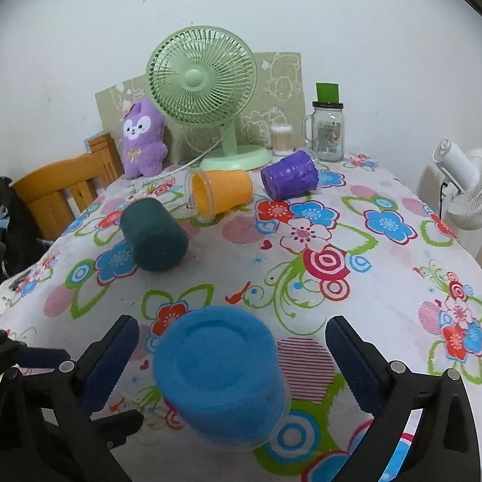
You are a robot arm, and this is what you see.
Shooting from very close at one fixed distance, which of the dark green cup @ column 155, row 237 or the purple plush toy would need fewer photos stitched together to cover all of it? The dark green cup.
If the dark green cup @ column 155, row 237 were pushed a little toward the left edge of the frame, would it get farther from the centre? Yes.
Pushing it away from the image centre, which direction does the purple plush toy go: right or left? Left.
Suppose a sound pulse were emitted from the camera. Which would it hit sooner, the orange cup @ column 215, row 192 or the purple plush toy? The orange cup.
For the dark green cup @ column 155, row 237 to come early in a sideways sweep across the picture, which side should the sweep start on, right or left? Left.
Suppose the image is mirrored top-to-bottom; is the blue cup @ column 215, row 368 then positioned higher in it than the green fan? Yes.
